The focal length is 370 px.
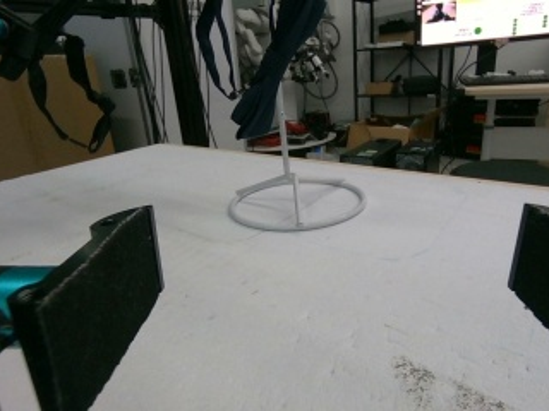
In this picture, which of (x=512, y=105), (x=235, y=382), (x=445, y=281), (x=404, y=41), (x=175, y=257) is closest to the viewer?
(x=235, y=382)

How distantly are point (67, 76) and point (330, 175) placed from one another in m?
1.883

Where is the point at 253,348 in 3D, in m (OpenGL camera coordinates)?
(-0.011, -0.074, -0.193)

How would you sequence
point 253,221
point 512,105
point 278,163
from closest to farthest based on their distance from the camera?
1. point 253,221
2. point 278,163
3. point 512,105

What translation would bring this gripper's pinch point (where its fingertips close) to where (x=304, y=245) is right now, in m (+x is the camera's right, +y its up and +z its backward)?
(0.009, -0.025, -0.180)

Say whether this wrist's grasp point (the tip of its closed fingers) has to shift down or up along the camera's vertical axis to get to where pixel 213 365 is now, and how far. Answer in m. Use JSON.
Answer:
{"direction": "down", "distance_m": 0.073}

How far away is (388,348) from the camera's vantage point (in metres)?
0.182

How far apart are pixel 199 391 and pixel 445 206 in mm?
266

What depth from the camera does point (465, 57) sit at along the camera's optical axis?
270.2 centimetres

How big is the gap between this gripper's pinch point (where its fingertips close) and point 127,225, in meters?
0.055

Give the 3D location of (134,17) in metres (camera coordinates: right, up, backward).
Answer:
(-0.501, 0.677, -1.362)

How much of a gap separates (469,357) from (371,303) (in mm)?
59

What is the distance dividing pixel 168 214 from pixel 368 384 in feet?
0.900

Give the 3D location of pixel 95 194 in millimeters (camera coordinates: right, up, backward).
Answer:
(-222, 14, -475)

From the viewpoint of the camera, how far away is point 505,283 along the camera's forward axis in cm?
22.0

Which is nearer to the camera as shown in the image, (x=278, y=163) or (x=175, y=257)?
(x=175, y=257)

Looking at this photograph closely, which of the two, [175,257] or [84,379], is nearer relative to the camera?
[84,379]

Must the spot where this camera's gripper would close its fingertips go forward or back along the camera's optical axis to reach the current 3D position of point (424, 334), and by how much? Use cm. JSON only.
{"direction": "forward", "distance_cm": 7.6}

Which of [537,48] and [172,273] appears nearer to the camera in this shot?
[172,273]

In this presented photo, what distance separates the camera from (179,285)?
0.257 metres

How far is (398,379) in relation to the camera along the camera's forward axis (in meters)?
0.164

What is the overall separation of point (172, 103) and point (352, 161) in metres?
0.854

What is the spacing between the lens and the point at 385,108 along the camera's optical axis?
3210mm

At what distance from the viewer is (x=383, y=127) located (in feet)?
8.418

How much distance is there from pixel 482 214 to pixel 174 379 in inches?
10.80

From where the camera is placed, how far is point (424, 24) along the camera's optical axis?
1.514 metres

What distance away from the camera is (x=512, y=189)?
1.175ft
